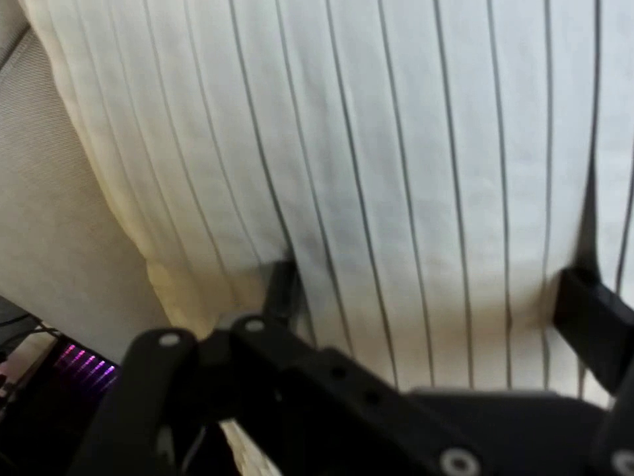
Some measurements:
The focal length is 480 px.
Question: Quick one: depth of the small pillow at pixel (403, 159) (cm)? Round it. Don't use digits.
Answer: Fourteen centimetres

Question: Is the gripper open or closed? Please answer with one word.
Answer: Open

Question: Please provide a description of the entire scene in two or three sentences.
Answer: A pale fabric item with thin dark stripes, resembling a pillow or cushion, fills most of the view, with black gripper parts in front of it along the bottom. A plain light grey or beige textured surface is visible to the left. In the lower left corner there is a dark object with glowing pink and purple lights, along with some cables.

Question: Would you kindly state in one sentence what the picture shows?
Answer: The picture shows a close view of a black gripper in front of a whitish, dark-striped fabric item that looks like a pillow.

